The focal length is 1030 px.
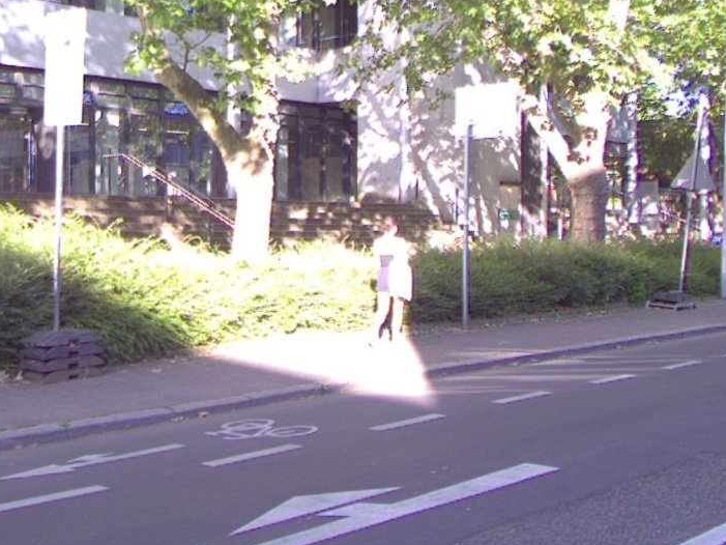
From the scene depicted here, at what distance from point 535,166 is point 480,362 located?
2340 cm

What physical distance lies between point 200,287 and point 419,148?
68.6ft

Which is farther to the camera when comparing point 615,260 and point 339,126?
point 339,126

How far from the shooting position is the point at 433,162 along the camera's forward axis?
3200 cm

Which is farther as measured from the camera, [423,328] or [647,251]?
[647,251]

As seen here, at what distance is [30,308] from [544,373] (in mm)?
5591

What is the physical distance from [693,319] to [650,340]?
2836 millimetres

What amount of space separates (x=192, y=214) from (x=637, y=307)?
8940mm

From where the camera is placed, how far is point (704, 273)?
2398cm

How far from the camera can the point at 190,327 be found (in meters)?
11.4

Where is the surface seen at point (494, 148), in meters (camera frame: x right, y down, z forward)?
(3.87, -3.67, 33.22)

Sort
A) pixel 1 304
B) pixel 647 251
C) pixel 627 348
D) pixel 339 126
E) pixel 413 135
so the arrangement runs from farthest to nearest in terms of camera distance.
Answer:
pixel 339 126 → pixel 413 135 → pixel 647 251 → pixel 627 348 → pixel 1 304

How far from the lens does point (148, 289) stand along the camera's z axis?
11.2 metres

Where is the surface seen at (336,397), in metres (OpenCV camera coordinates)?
(-0.27, 1.13, 9.95)

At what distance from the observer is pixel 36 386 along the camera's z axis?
29.9 feet

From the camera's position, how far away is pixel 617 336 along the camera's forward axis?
15.8 metres

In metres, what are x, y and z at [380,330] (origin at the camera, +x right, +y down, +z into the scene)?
(0.17, 0.68, 13.13)

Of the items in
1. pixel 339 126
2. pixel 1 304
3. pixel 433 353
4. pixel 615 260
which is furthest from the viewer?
pixel 339 126

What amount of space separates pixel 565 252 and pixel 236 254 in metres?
8.06

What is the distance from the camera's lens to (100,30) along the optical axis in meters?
26.5

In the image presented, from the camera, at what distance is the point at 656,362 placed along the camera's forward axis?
13321 mm

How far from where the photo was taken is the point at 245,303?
491 inches
